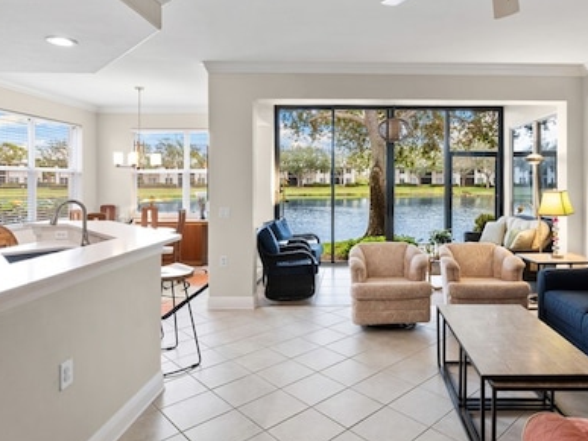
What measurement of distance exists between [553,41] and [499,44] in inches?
20.2

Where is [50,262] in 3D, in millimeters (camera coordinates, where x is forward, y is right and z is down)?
(2261, -1128, 185)

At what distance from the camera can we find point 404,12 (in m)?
3.07

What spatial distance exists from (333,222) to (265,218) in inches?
44.0

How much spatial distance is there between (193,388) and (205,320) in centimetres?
150

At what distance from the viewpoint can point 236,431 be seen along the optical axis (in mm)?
2587

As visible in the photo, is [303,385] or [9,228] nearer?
[303,385]

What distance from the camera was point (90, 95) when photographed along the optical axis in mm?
6829

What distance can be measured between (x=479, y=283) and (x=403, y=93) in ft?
7.52

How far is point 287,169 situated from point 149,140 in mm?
2848

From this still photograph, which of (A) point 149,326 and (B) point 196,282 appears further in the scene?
(B) point 196,282

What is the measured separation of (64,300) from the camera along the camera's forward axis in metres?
2.20

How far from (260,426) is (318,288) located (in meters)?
3.12

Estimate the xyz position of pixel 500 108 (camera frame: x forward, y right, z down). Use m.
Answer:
(6.10, 3.31, -1.79)

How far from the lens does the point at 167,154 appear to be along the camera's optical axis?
7.91 metres

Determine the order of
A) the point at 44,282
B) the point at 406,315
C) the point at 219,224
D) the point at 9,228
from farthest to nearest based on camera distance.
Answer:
the point at 9,228, the point at 219,224, the point at 406,315, the point at 44,282

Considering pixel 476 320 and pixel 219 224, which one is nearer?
pixel 476 320

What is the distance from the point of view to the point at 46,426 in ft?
6.89

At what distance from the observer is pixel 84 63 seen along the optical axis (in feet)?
12.6

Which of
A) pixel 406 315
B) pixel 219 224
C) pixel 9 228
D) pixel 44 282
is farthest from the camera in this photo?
pixel 9 228

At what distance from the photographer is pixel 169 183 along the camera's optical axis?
26.2 feet

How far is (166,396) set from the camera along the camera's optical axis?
10.1ft

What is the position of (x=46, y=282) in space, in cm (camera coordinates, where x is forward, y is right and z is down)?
(198, -100, 24)
